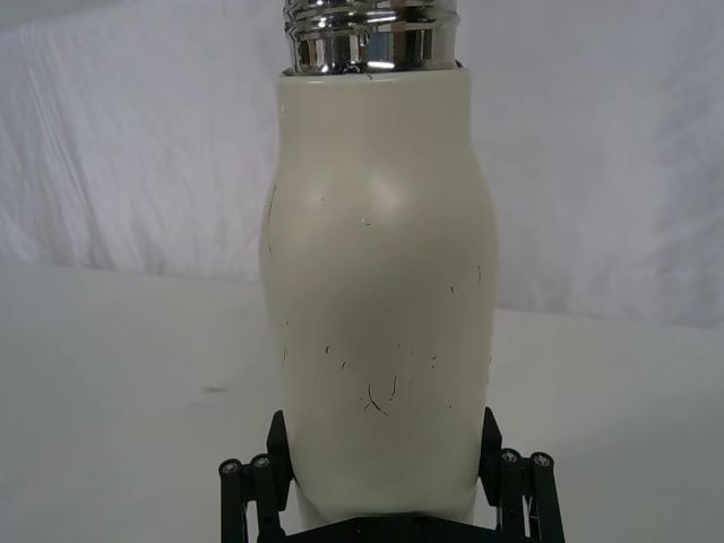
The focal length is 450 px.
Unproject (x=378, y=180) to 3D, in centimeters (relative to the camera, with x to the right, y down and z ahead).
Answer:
(0.3, -2.2, 10.0)

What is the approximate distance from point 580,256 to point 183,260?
501 mm

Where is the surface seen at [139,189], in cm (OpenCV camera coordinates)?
(-30.4, -12.0, 59.4)

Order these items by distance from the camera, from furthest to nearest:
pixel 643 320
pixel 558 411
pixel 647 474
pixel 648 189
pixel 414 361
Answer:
pixel 643 320 → pixel 648 189 → pixel 558 411 → pixel 647 474 → pixel 414 361

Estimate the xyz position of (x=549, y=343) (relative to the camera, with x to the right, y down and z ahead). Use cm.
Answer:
(14.8, 5.2, 35.9)

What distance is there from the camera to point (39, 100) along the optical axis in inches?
23.28

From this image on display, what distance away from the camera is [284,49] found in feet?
1.432

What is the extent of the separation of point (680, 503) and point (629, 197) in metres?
0.254

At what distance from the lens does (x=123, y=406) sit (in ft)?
1.149

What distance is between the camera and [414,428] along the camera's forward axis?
126 millimetres

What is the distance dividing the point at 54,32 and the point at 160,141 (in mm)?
181

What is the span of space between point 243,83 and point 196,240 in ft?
0.732

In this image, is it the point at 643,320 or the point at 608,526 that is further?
the point at 643,320

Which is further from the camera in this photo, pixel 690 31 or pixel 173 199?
pixel 173 199

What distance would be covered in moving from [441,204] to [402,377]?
0.151 ft

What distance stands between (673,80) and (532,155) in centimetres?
11.3

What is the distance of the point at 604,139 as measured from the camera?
14.56 inches

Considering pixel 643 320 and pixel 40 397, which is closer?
pixel 40 397

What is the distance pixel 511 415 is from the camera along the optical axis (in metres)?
0.291

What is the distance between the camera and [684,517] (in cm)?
21.5

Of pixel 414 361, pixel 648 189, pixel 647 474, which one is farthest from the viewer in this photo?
pixel 648 189

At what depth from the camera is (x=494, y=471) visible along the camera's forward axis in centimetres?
14.9

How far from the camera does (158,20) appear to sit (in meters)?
0.479
